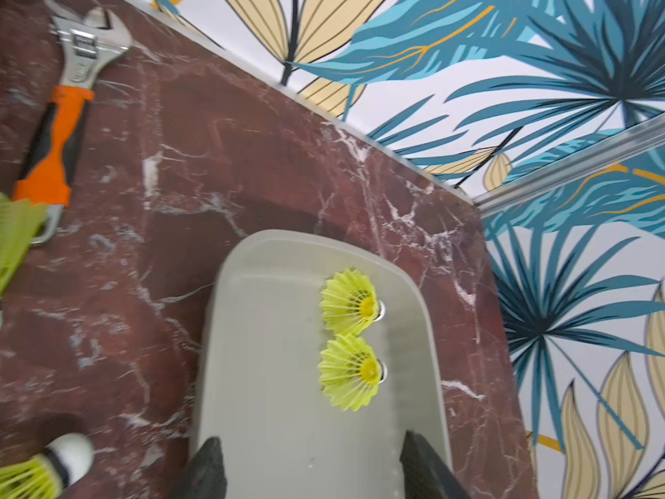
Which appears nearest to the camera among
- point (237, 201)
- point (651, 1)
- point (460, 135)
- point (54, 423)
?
point (54, 423)

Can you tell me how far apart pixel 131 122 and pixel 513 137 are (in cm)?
59.5

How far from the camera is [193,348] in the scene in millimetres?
268

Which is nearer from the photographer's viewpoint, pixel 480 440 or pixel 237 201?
pixel 237 201

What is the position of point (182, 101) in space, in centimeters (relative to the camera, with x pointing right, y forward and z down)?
(-14.5, 32.7, -13.4)

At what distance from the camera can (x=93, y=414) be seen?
0.703 feet

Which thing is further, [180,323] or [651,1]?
[651,1]

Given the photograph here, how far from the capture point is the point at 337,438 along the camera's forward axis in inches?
13.20

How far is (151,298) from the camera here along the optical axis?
0.843 feet

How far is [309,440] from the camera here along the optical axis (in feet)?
1.03

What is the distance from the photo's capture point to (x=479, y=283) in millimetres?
657

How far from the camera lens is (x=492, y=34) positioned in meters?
0.44

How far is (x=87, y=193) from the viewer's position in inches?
9.76

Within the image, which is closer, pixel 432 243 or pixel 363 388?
pixel 363 388

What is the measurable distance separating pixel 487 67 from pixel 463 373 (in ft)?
1.34

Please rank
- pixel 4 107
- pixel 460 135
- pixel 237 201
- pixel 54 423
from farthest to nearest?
pixel 460 135
pixel 237 201
pixel 4 107
pixel 54 423

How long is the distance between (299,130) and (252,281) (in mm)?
206

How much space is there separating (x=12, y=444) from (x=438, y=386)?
1.144 feet

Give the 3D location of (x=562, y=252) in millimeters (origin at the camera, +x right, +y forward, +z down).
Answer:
(434, 680, 7)

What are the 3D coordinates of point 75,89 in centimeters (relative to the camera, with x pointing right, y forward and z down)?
(-19.2, 24.9, -11.2)

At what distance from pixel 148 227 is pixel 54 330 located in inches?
3.65

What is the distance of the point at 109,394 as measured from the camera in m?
0.22

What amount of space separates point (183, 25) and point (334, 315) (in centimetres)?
32.6
